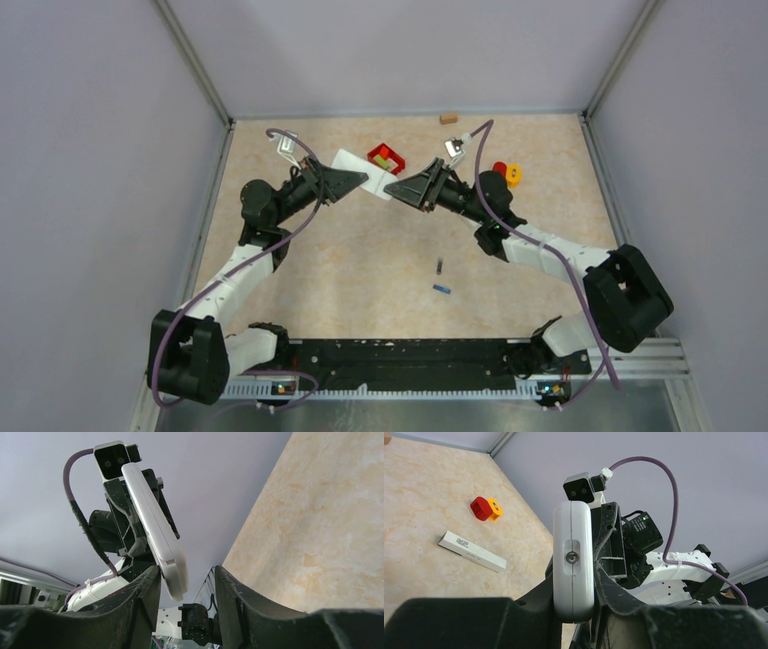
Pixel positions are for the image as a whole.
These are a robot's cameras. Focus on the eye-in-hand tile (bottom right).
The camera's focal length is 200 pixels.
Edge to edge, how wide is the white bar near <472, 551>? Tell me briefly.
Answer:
Best guess: 3.6 centimeters.
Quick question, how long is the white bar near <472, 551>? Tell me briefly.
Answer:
close to 15.4 centimeters
